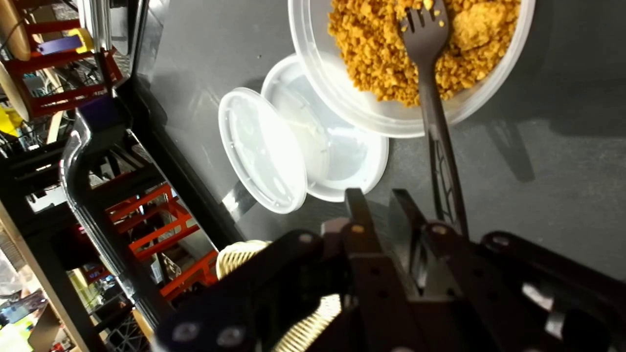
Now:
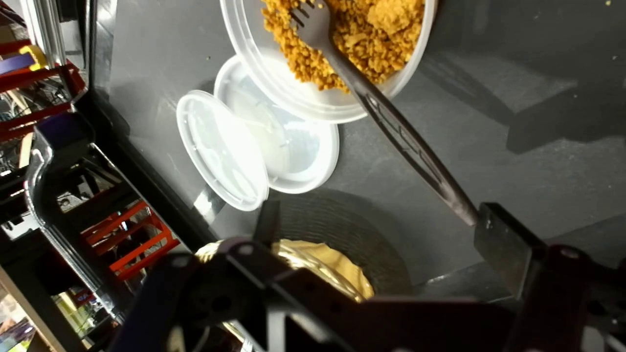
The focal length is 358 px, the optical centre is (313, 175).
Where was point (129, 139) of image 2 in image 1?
[165, 128]
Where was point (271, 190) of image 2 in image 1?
[307, 196]
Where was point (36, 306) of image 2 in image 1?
[51, 279]
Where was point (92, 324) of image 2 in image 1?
[100, 302]
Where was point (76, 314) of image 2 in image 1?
[86, 290]
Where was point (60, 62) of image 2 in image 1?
[106, 47]
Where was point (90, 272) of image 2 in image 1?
[115, 255]
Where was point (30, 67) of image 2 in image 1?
[77, 49]
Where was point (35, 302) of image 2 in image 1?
[51, 275]
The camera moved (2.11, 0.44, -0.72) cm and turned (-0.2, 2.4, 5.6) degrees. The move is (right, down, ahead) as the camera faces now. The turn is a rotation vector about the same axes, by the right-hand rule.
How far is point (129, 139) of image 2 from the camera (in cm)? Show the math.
Match in image 1: (165, 128)
Lens distortion: small
Without the rotation = (165, 128) rotated by (0.2, -2.4, -5.6) degrees = (143, 142)
Parallax in x = 143 - 129 = 14 px
Pixels from centre = 143 - 313 = -170 px
Depth = (focal length * move right - pixels from centre * move ahead) / parallax = (358 * 2.11 - (-170) * (-0.72)) / 14 = (755.38 - 122.4) / 14 = 632.98 / 14 = 45.2 cm
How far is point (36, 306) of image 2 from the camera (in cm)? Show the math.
Match in image 1: (51, 279)
Lens distortion: small
Without the rotation = (51, 279) rotated by (0.2, -2.4, -5.6) degrees = (39, 308)
Parallax in x = 39 - 36 = 3 px, too small to triangulate
Depth ≈ 187.6 cm
